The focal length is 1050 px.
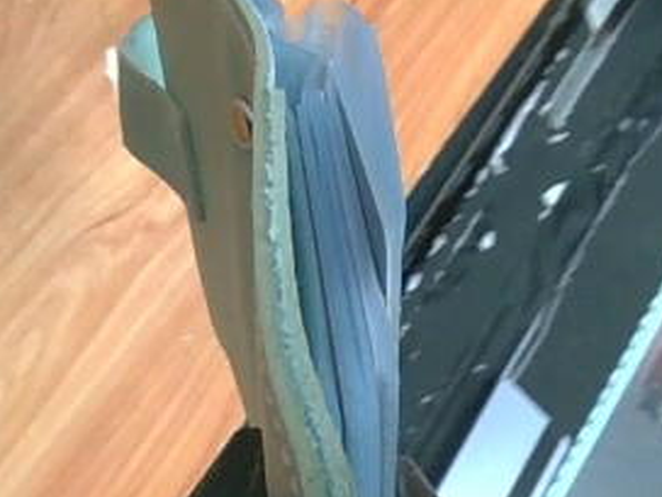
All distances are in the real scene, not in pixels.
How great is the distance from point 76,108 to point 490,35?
18.6 centimetres

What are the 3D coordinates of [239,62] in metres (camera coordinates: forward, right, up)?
(0.124, -0.011, 0.021)

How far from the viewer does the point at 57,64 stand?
354 mm

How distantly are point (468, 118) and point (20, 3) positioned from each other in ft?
0.617

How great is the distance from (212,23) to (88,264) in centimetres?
23.7

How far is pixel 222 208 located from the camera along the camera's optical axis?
133 millimetres

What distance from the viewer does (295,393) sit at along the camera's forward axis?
107 millimetres

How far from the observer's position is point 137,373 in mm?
366

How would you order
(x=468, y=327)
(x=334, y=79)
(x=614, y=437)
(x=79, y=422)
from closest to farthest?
(x=334, y=79), (x=79, y=422), (x=468, y=327), (x=614, y=437)

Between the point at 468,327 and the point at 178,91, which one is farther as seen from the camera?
the point at 468,327

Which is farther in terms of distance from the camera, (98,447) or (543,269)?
(543,269)

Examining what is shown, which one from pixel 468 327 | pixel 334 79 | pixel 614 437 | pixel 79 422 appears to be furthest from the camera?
pixel 614 437

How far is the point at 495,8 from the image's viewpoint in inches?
17.92

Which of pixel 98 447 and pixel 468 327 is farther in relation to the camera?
pixel 468 327

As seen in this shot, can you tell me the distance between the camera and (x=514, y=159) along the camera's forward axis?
0.460 m

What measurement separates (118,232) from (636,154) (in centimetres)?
25.7

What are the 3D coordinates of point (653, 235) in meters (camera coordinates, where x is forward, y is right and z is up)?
(0.504, 0.154, 0.006)

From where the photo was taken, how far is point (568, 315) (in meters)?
0.473

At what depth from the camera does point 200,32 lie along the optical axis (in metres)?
0.137

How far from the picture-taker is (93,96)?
14.18 inches

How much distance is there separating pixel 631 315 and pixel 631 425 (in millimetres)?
52

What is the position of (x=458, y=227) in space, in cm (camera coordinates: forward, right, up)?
(44.3, 5.3, 0.8)

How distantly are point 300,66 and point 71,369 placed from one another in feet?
0.824
